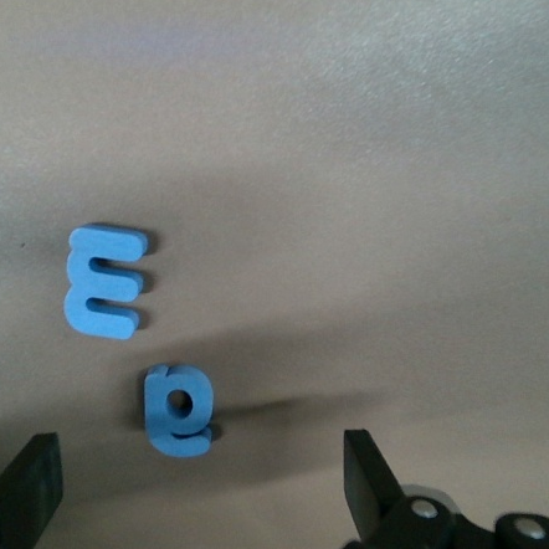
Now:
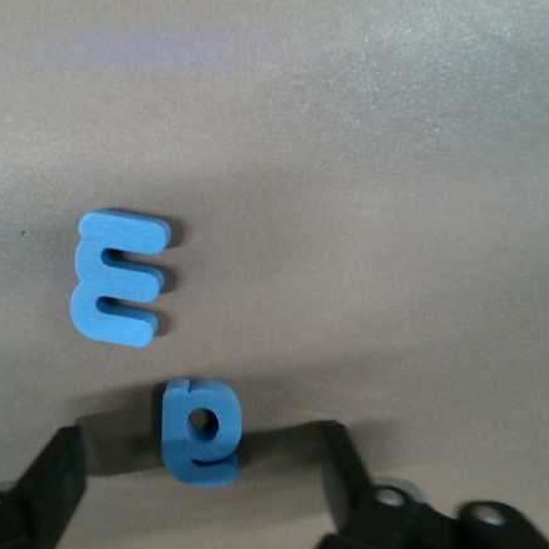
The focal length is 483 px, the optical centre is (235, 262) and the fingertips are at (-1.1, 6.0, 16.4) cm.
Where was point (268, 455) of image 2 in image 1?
[241, 426]
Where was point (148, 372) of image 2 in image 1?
[133, 358]
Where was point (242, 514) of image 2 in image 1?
[218, 479]
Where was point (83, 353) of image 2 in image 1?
[77, 345]
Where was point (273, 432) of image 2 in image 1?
[247, 406]
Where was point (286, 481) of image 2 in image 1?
[255, 449]
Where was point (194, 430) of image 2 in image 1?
[172, 408]
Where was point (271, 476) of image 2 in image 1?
[244, 443]
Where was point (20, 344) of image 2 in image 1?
[23, 339]
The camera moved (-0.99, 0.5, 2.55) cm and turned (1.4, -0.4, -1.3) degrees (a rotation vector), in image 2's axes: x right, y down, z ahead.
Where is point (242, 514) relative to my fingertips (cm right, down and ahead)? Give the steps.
In image 1: (218, 479)
Lens distortion: small
Corrected for the turn = (218, 479) rotated by (-1.4, 0.4, 1.3) degrees = (216, 493)
Parallax in x = 216 − 242 = -26 px
Pixels from centre = 216 − 235 = -19 px
Depth = (focal length × move right − pixels from centre × move ahead) / parallax = (483 × (-0.99) − (-19) × 2.55) / (-26) = (-478.17 − (-48.45)) / (-26) = -429.72 / (-26) = 16.5 cm
Right of the camera = (x − centre x) × depth / focal length = (242 − 235) × 16.5 / 483 = 0.2 cm
Down from the camera = (y − centre y) × depth / focal length = (514 − 262) × 16.5 / 483 = 8.6 cm
Offset = (right, down, depth) − fingertips = (0.2, 8.6, 16.5) − (-1.1, 6.0, 16.4) = (1.3, 2.6, 0.1) cm
Between the fingers? no
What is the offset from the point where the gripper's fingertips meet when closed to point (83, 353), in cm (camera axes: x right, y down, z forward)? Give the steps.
In image 1: (77, 345)
Lens distortion: small
Corrected for the turn = (77, 345) rotated by (-1.4, 0.4, 1.3) degrees = (78, 353)
Parallax in x = 78 − 83 = -5 px, too small to triangulate
Depth by eye ≈ 14.5 cm
Right of the camera = (x − centre x) × depth / focal length = (83 − 235) × 14.5 / 483 = -4.6 cm
Down from the camera = (y − centre y) × depth / focal length = (353 − 262) × 14.5 / 483 = 2.7 cm
Offset = (right, down, depth) − fingertips = (-4.6, 2.7, 14.5) − (-1.1, 6.0, 16.4) = (-3.5, -3.3, -1.9) cm
Between the fingers? no
